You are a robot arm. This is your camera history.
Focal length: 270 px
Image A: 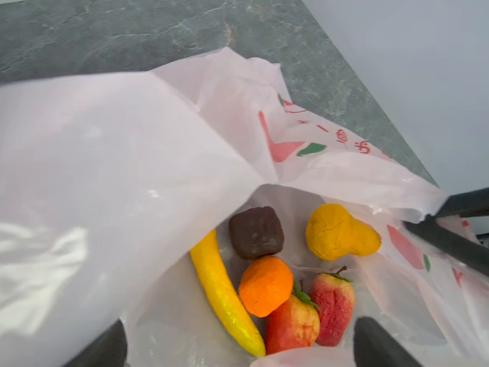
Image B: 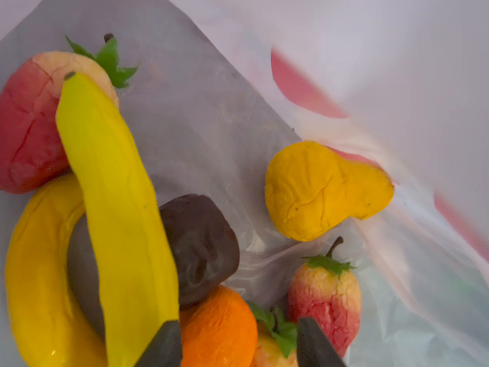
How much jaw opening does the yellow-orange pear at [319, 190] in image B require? 3.0 inches.
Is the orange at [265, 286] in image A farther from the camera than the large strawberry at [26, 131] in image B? Yes.
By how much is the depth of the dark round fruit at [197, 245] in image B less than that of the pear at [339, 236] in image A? 7.1 inches.
